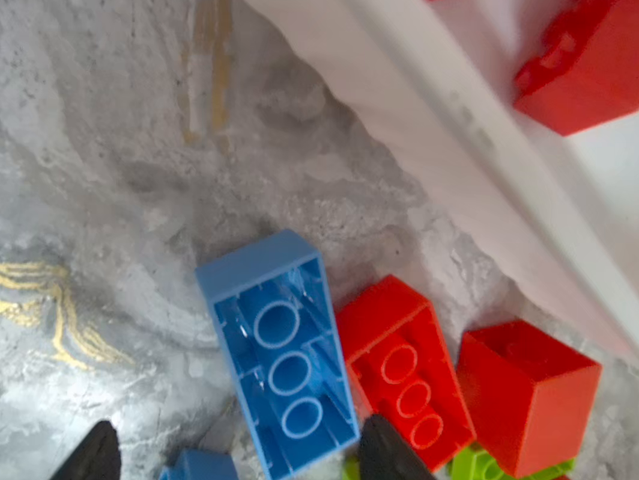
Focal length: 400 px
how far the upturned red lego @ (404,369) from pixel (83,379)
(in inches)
4.0 in
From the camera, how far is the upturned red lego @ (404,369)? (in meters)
0.142 m
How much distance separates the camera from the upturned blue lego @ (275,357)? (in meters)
0.114 m
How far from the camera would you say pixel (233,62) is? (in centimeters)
10.3 cm
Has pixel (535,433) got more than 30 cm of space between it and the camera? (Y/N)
N
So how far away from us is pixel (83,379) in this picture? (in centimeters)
11.1 cm
